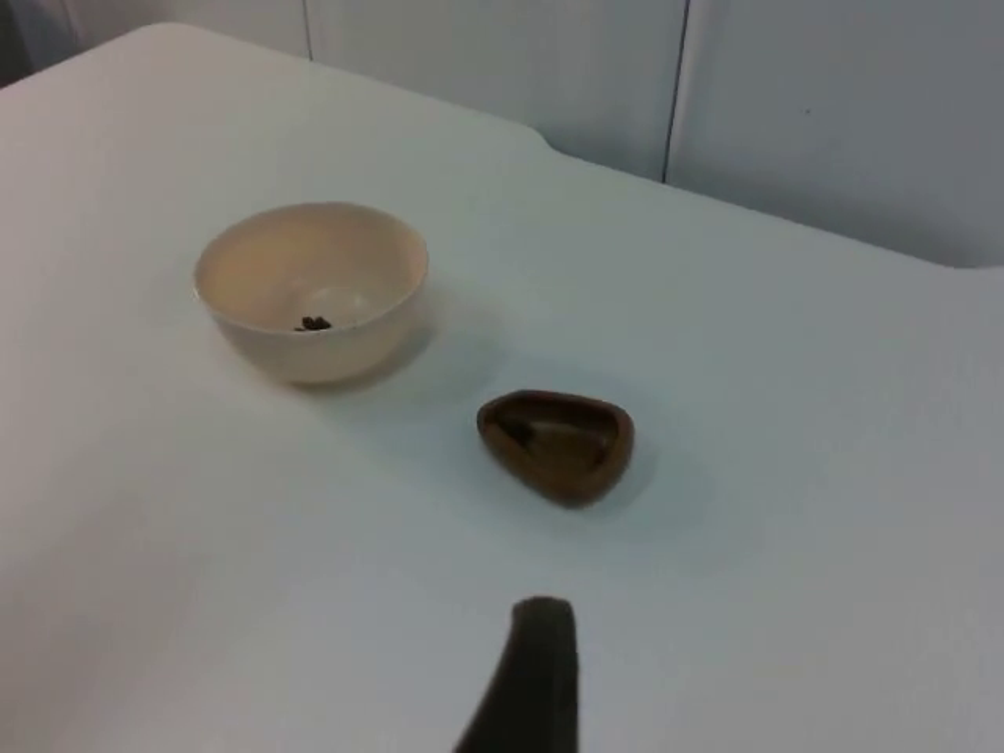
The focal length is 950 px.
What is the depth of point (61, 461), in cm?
56.7
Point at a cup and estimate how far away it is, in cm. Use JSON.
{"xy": [556, 444], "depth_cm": 56.9}
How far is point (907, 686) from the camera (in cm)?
45.6
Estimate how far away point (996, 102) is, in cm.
65.3
